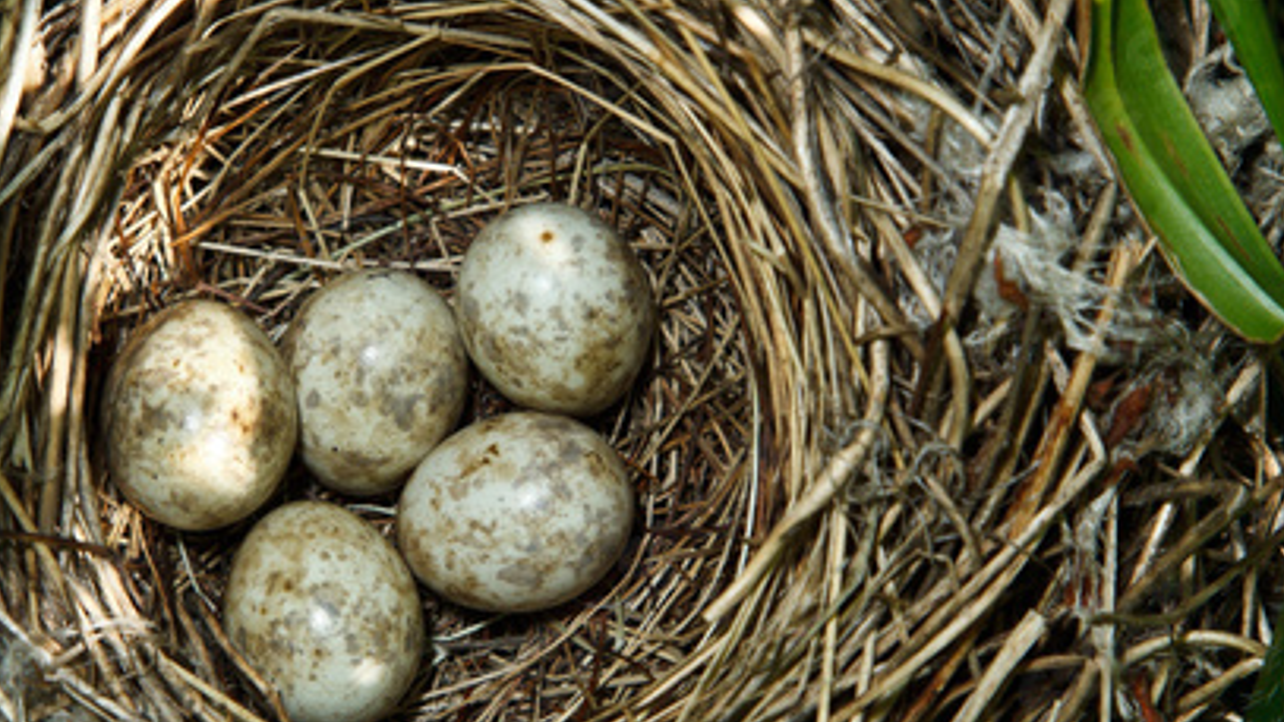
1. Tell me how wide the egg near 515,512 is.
~0.016 meters
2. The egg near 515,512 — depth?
~0.173 meters
